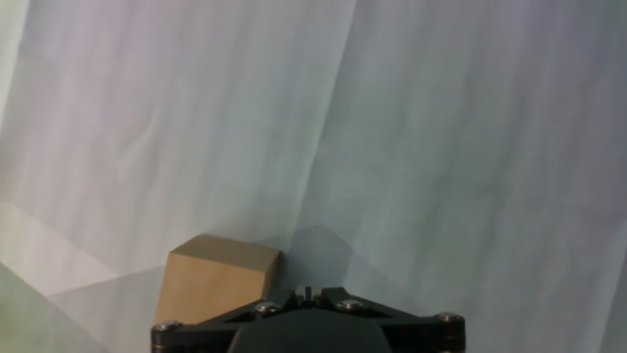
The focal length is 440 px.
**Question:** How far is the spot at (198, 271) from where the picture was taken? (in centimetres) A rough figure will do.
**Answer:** approx. 26 centimetres

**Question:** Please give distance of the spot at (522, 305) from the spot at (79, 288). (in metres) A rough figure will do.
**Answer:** approx. 0.31 metres

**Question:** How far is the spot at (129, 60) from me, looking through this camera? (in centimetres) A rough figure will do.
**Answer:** approx. 31 centimetres

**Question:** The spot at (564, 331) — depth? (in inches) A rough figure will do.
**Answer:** approx. 12 inches

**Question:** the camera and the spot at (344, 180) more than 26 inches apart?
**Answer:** no

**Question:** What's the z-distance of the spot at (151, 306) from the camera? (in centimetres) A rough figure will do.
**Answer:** approx. 32 centimetres

